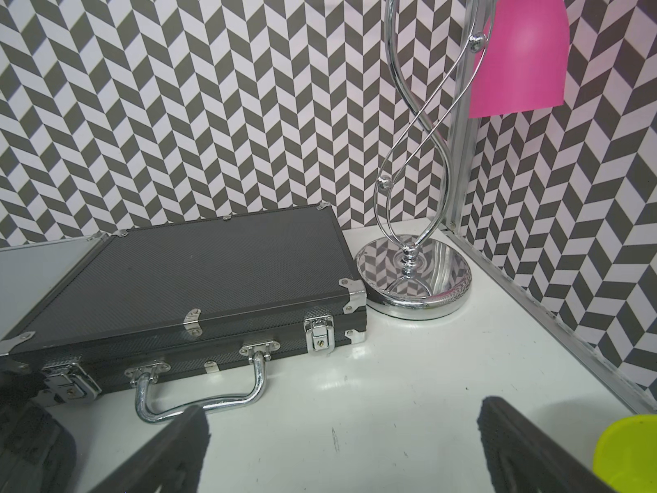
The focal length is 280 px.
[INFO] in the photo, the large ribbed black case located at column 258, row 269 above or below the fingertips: Above
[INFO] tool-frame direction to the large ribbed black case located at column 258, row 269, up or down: Down
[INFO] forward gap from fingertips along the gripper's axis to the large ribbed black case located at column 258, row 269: 8 inches
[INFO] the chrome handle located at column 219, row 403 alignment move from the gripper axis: Left by 3 inches, down by 5 inches
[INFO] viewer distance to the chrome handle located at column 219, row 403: 10 inches
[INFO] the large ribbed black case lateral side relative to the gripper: Left
